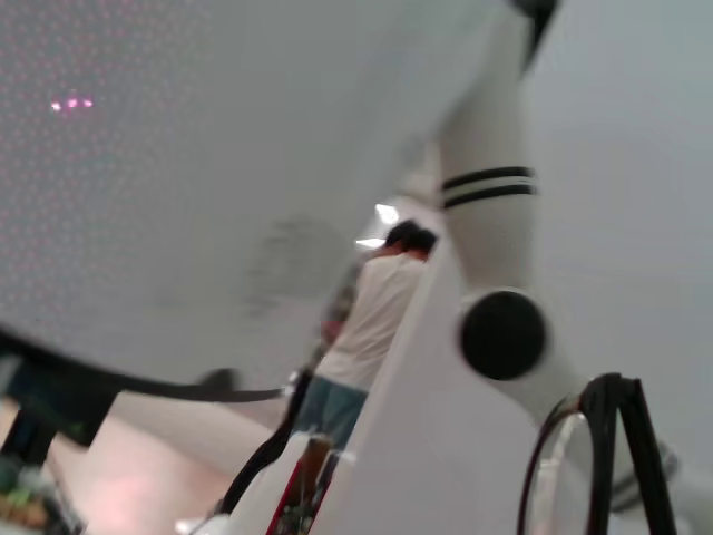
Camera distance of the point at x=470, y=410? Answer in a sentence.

It's roughly 80.3 cm from the lens.

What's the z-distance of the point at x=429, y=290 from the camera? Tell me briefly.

Roughly 85.7 cm.

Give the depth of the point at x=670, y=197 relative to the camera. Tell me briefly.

Roughly 79.2 cm.

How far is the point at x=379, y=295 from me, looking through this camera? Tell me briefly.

About 227.0 cm from the camera.

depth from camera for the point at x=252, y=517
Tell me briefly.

196.3 cm from the camera.

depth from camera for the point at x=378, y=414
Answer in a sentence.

It's roughly 84.1 cm from the lens.

